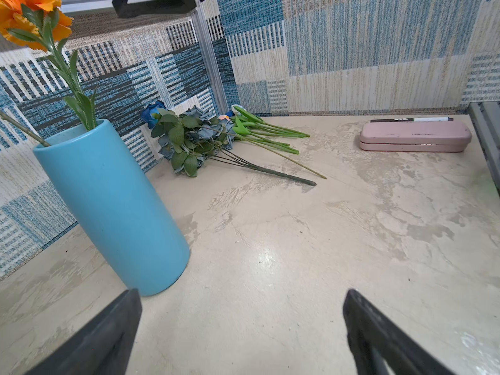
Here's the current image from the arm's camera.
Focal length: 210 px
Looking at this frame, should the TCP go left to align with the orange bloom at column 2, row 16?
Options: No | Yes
Yes
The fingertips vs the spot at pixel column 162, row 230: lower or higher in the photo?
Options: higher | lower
lower
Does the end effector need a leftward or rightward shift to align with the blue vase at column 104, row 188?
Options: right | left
left
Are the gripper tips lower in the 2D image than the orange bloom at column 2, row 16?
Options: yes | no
yes
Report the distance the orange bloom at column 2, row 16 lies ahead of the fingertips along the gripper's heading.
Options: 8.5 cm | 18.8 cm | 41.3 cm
18.8 cm
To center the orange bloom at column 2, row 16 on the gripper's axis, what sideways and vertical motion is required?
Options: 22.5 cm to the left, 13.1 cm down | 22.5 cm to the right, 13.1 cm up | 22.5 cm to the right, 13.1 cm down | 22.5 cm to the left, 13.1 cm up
22.5 cm to the left, 13.1 cm up
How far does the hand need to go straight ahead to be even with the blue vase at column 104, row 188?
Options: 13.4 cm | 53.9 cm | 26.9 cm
13.4 cm
